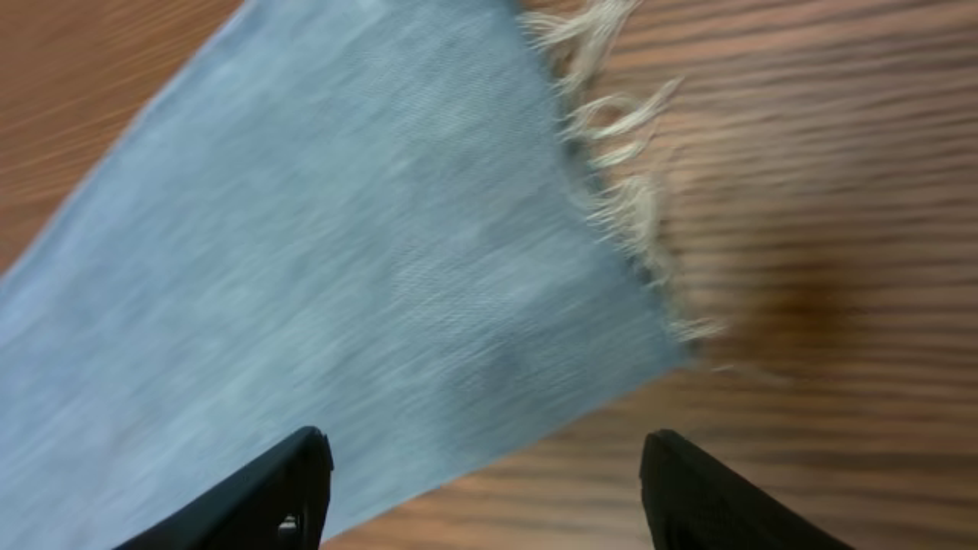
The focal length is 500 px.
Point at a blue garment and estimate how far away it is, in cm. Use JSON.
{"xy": [321, 260], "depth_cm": 18.6}
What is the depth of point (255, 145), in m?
0.198
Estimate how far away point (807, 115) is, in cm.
11.6
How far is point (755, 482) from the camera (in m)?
0.126
